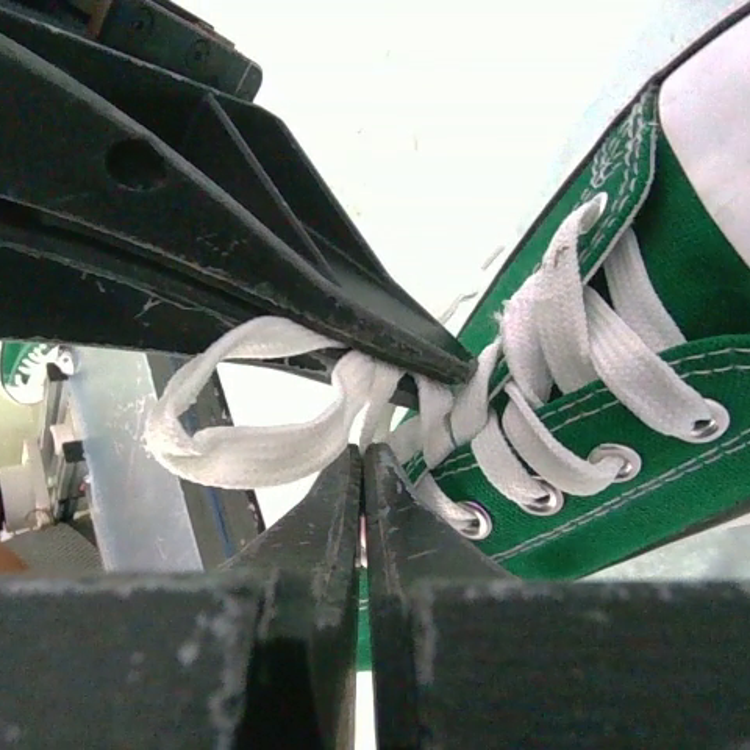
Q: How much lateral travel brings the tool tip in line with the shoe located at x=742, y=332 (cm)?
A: right by 6.4
